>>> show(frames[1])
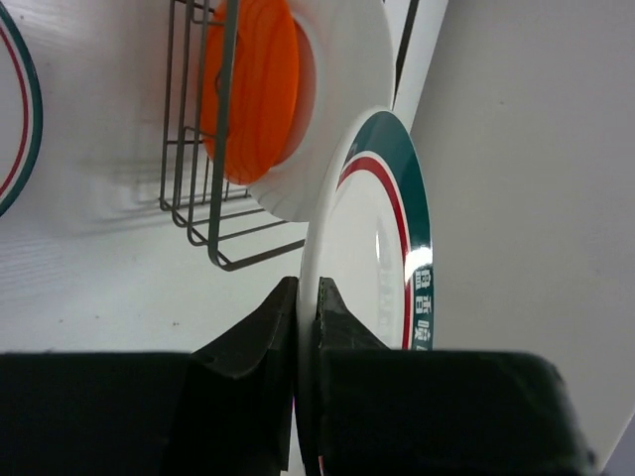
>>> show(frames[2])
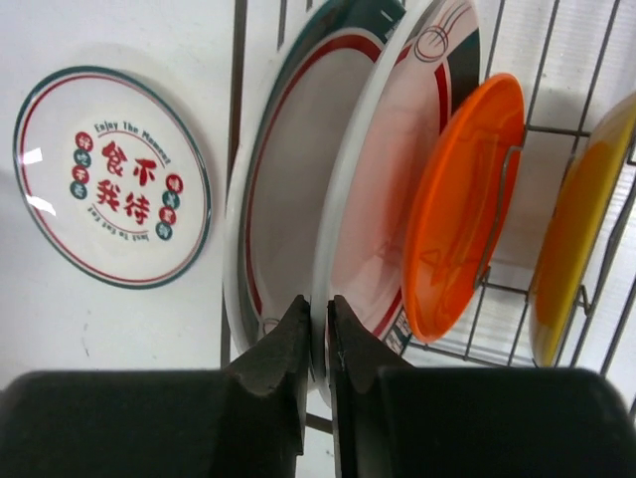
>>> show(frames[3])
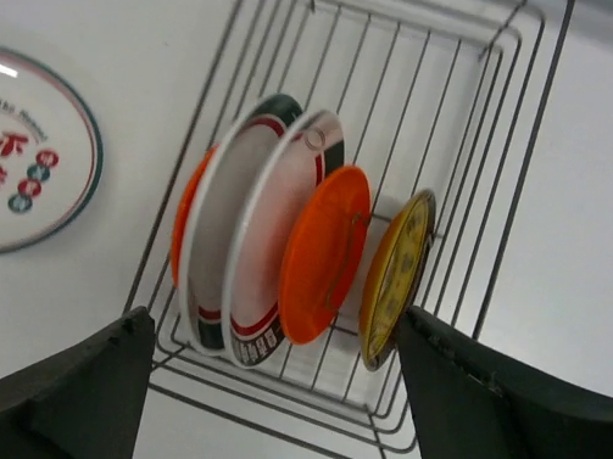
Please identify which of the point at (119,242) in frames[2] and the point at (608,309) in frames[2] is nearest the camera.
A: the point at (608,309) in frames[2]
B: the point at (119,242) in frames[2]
A

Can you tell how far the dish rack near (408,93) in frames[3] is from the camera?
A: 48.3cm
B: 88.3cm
A

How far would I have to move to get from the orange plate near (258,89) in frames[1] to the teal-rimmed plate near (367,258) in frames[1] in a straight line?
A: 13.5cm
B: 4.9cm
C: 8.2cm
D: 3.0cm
A

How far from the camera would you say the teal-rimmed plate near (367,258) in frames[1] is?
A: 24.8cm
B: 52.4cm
A

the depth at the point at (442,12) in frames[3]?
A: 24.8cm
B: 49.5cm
B

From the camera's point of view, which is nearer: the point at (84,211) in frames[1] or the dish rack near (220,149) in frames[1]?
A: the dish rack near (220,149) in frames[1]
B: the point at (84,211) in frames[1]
A

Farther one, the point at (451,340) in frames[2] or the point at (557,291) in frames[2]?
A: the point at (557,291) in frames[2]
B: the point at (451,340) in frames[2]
B

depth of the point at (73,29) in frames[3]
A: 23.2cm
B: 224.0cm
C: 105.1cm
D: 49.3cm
D

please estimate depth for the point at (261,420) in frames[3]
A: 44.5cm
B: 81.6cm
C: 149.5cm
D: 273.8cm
A

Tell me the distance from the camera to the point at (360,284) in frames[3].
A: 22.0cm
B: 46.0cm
B

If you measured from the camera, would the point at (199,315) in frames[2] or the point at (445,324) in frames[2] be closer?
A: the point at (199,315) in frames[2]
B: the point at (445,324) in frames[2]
B

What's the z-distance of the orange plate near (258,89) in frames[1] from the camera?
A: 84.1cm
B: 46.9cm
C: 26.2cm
C

